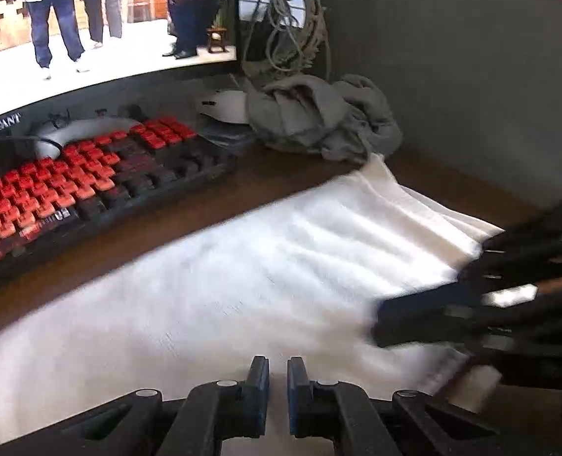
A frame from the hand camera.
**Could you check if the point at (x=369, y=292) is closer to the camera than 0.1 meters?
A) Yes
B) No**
B) No

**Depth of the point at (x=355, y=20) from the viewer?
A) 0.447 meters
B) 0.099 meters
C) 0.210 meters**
A) 0.447 meters

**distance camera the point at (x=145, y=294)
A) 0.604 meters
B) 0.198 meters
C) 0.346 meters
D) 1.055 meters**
B) 0.198 meters

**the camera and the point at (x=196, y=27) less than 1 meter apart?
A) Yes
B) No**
A) Yes

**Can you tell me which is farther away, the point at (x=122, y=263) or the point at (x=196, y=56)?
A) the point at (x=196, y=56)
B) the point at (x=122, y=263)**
A) the point at (x=196, y=56)

